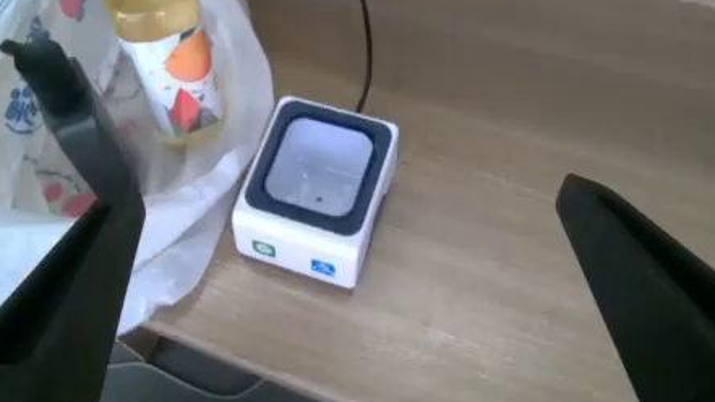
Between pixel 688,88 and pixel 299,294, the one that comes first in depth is pixel 299,294.
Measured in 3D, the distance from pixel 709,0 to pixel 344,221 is 0.452 m.
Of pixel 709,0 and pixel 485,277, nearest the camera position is pixel 485,277.
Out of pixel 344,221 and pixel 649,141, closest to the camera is pixel 344,221.
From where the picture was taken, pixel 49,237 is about 0.318 m away.
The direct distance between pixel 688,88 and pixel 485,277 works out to 0.278 m.
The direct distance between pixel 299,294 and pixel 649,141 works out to 0.324 m.
